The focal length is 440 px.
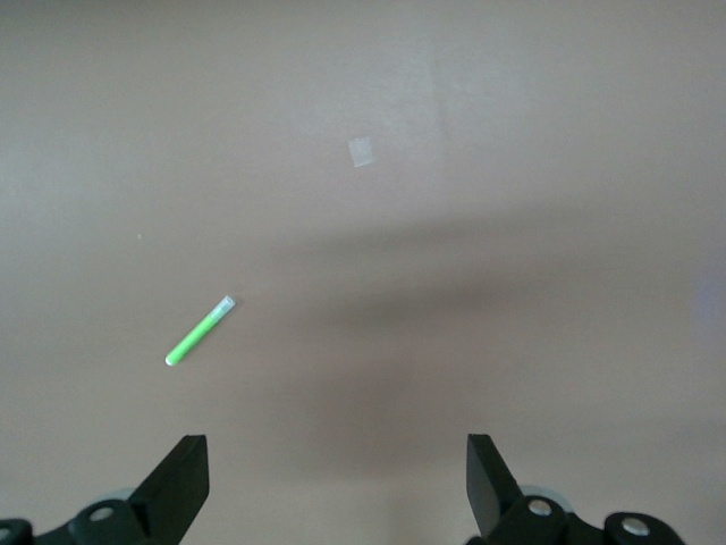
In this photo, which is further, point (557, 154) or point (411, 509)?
point (411, 509)

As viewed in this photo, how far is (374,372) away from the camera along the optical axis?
1.887 feet

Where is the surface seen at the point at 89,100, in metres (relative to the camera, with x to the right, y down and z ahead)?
(-0.331, -0.211, 0.520)

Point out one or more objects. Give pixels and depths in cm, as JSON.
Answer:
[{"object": "pen", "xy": [201, 332], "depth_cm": 58.1}]

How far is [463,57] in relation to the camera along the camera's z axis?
0.467 meters

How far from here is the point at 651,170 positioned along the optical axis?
0.477 meters

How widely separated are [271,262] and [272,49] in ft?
0.800

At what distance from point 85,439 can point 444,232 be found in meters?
0.608

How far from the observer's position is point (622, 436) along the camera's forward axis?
0.563m

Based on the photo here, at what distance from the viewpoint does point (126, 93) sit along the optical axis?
1.684ft

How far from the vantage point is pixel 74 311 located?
598mm

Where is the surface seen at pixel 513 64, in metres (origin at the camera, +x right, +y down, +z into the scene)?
(0.156, -0.226, 0.464)

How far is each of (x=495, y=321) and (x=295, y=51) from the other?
0.389 m

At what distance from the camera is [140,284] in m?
0.577

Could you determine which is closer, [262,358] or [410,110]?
[410,110]

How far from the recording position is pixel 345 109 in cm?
49.3

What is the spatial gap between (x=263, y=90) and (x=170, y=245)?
0.226 metres
